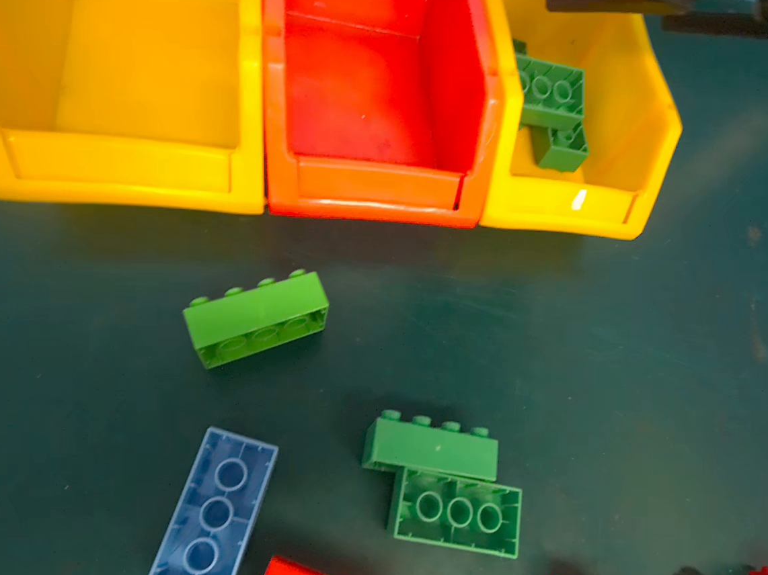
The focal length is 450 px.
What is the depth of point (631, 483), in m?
0.28
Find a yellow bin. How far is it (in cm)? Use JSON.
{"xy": [90, 2], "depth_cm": 27.0}
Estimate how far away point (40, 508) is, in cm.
19.1
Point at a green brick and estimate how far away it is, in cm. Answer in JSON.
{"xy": [243, 324], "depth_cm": 21.1}
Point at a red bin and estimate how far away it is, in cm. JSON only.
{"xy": [381, 86], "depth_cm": 31.7}
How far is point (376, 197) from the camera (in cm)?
25.1
